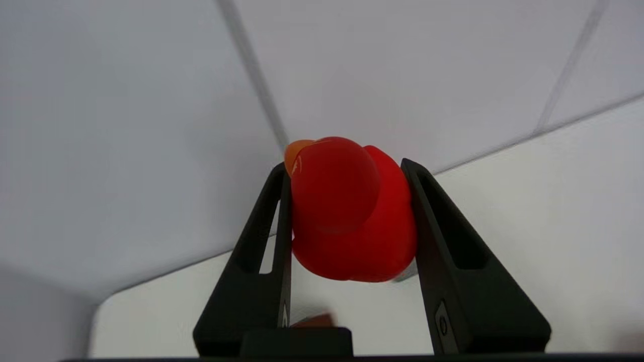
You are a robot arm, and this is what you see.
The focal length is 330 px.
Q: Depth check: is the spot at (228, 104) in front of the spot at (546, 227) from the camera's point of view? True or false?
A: true
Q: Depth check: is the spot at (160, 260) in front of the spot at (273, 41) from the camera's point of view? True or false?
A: false
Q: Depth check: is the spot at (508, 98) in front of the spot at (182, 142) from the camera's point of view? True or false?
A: false
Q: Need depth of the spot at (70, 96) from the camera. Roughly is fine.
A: 28 centimeters
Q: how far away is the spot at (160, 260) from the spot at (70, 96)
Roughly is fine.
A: 30 centimeters
